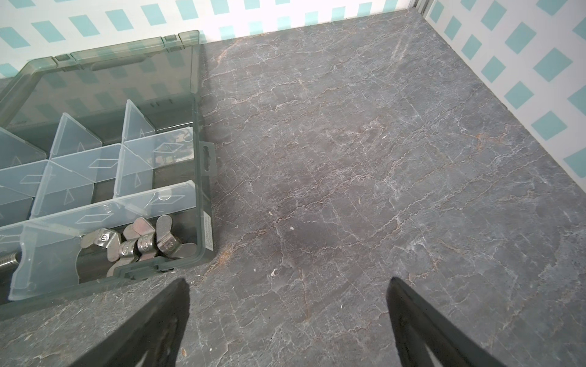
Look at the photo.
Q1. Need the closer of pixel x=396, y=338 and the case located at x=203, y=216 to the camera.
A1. pixel x=396, y=338

